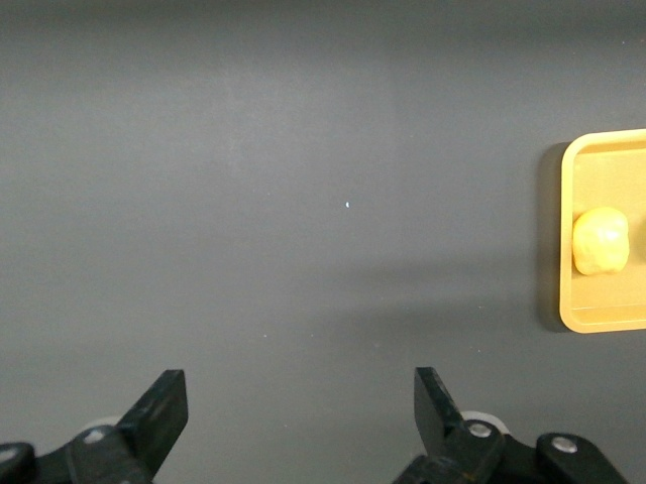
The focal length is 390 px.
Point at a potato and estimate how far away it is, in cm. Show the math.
Pixel: (602, 239)
Endpoints: (601, 207), (601, 273)
Apparent size = 273 - 207 = 66 px
Real size ≈ 8.6 cm
Distance = focal length * real size / apparent size = 390 * 8.6 / 66 = 50.8 cm
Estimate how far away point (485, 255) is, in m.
0.54
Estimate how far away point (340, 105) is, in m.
0.51
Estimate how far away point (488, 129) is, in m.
0.51
